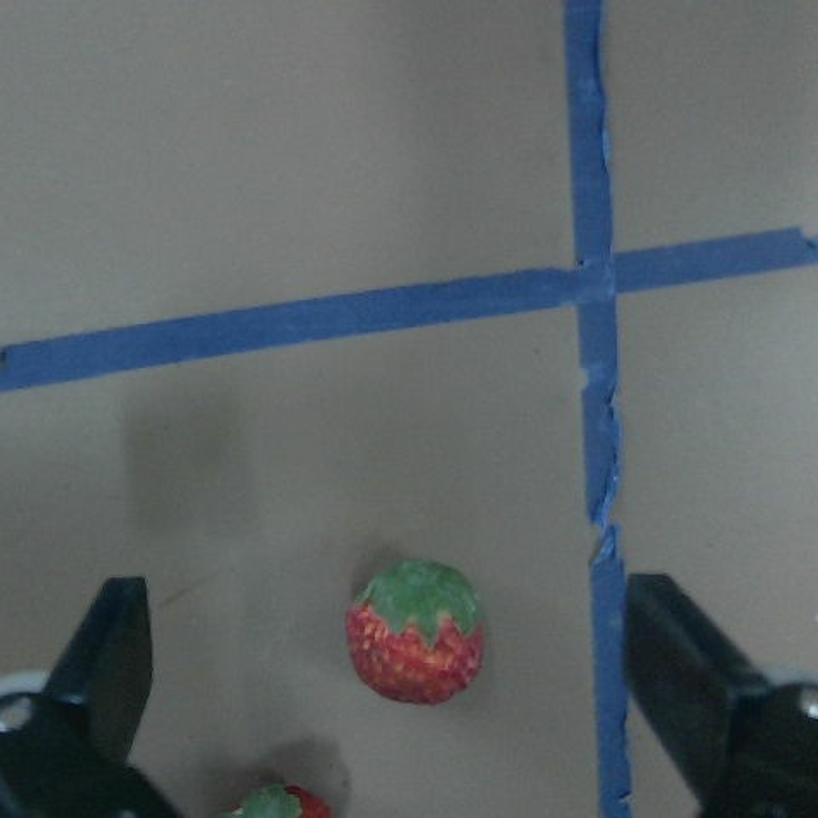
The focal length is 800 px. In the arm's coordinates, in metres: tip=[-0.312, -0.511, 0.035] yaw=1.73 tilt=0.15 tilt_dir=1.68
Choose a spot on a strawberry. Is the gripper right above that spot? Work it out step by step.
Strawberry: pixel (413, 622)
Where the gripper would land: (354, 532)
Error right in the picture ≈ 0.009 m
Error up in the picture ≈ -0.013 m
Picture right, in the arm's axes = (cos(yaw), sin(yaw)) = (cos(1.73), sin(1.73)) = (-0.159, 0.987)
Picture up, in the arm's axes = (-sin(yaw), cos(yaw)) = (-0.987, -0.159)
Move = error right × picture right + error up × picture up = 0.009 × (-0.159, 0.987) + (-0.013) × (-0.987, -0.159) = (0.011, 0.011) m
New position = tip + move = (-0.312, -0.511) + (0.011, 0.011) = (-0.301, -0.500) m
Distance to move = √(0.011² + 0.011²) = 0.016 m
Lined up (within 0.02 m)? 0.016 < 0.02, so yes
